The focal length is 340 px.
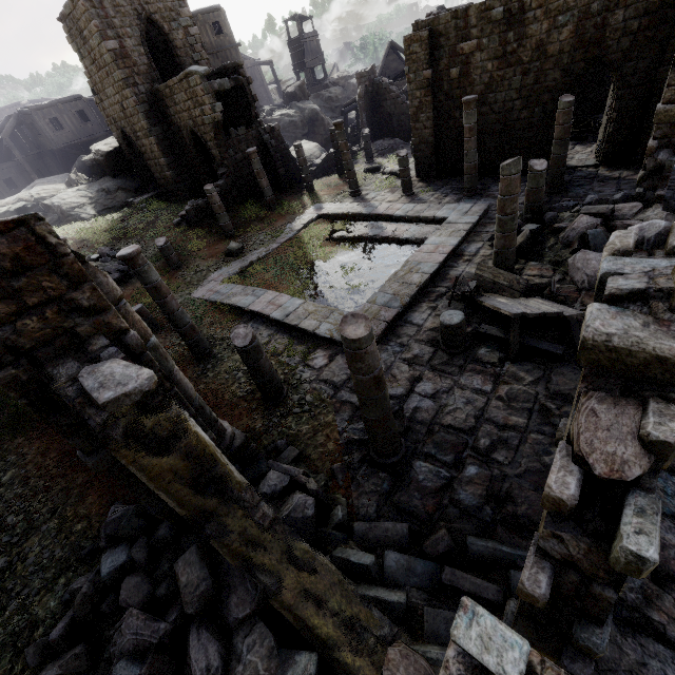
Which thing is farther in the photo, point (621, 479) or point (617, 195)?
point (617, 195)

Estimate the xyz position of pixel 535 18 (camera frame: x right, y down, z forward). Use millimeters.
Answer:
(7874, -12703, 13438)

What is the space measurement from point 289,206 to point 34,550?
1774cm

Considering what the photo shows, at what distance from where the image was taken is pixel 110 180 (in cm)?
2509

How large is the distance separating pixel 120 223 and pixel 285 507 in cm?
2154

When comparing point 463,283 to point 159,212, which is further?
point 159,212

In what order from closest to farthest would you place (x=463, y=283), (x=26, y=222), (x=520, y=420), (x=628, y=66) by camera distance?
1. (x=26, y=222)
2. (x=520, y=420)
3. (x=463, y=283)
4. (x=628, y=66)

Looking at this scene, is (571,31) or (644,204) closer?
(644,204)

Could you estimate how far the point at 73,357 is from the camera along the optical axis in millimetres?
3766

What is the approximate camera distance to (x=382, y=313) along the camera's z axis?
1012 cm

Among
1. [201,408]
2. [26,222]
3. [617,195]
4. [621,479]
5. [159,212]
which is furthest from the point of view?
[159,212]

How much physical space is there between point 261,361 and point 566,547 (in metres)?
6.44

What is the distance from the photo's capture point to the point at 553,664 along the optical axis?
2238 millimetres

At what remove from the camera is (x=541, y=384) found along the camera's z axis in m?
7.19

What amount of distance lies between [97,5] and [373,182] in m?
17.1

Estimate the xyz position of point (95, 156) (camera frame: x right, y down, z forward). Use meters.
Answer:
(-18.06, -13.50, 25.19)

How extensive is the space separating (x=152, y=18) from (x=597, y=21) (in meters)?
22.4

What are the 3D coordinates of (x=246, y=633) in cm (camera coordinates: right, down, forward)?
(-117, 380, 433)

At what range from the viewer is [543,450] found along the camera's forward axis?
20.1 ft

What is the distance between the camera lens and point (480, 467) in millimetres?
6180

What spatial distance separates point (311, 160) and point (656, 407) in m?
29.7

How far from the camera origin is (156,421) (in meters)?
3.68

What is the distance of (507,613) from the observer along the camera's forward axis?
407 centimetres
